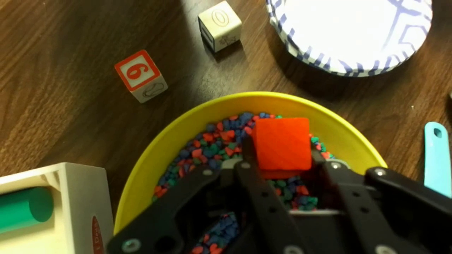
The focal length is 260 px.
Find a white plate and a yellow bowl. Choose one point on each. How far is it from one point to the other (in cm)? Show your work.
White plate: at (353, 31), depth: about 25.9 cm
Yellow bowl: at (268, 98), depth: about 17.5 cm
Gap in the image plane: about 12.4 cm
Depth gap = 25.9 - 17.5 = 8.4 cm
Total distance = sqrt(gap in the image plane^2 + depth gap^2) = sqrt(12.4^2 + 8.4^2) = 15.0 cm
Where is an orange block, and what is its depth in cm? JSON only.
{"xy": [282, 141], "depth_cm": 14.4}
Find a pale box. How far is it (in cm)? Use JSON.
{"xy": [87, 197], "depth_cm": 18.9}
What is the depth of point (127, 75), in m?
0.220
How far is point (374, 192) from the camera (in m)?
0.115
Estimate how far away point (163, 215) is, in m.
0.093
